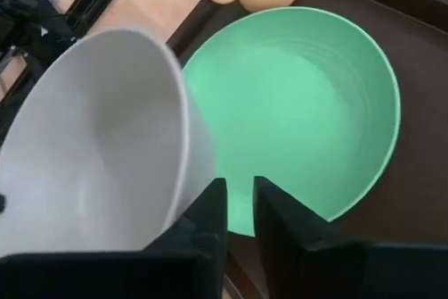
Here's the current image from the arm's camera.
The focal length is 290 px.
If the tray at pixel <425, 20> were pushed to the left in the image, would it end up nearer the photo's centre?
yes
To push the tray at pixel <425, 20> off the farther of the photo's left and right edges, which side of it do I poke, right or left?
right
